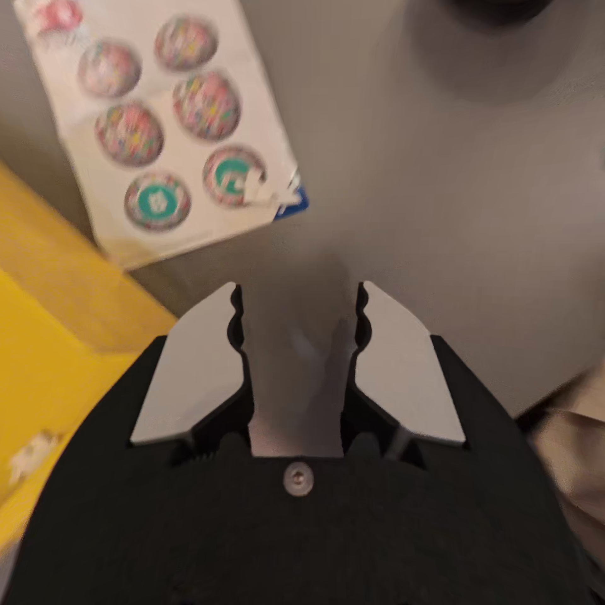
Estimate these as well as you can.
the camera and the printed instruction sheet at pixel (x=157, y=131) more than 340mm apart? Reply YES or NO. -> NO
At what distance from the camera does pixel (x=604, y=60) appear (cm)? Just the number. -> 19.1
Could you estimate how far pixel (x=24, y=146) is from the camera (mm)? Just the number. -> 184
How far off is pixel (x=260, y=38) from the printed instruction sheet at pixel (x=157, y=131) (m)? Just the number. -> 0.102
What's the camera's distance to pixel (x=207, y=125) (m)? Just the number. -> 0.184
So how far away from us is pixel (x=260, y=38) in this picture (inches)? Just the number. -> 7.3
